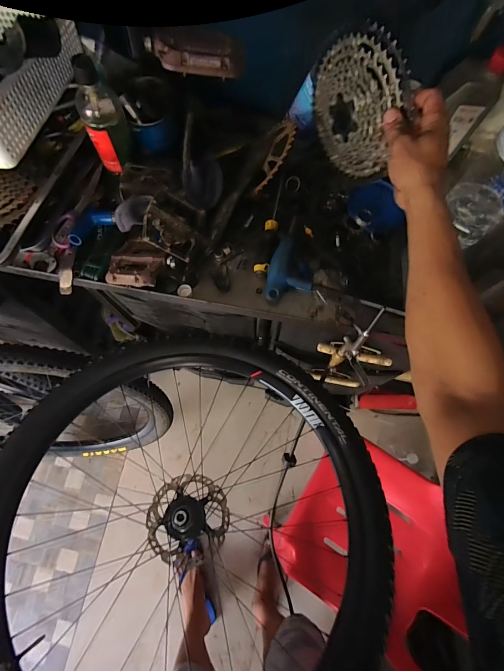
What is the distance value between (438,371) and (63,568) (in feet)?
4.685

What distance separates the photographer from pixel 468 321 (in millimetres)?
335

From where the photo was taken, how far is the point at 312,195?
2.010ft

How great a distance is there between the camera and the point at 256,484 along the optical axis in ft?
4.120

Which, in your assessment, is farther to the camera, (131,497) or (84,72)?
(131,497)

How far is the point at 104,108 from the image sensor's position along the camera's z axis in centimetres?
50.4

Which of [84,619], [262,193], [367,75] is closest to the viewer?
[367,75]

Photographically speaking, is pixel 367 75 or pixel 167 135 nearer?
pixel 367 75

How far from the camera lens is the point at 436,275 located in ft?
1.212

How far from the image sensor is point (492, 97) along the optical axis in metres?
0.501

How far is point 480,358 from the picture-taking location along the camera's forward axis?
1.046 ft

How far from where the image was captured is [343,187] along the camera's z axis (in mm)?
618

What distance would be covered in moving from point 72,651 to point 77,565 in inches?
9.37

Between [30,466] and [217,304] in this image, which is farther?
[30,466]

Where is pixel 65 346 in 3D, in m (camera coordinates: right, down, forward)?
(-0.625, 0.038, 1.119)

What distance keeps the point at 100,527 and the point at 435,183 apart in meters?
1.433

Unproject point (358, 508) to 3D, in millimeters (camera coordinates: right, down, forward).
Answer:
(195, 315, 608)

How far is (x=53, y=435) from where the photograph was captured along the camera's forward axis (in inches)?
25.55

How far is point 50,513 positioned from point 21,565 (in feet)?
0.562

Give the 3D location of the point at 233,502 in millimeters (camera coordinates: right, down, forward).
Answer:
(-66, 613, 1224)

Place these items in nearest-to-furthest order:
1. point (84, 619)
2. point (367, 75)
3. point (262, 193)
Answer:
point (367, 75) → point (262, 193) → point (84, 619)

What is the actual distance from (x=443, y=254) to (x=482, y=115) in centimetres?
35.0

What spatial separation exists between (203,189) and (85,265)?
234mm
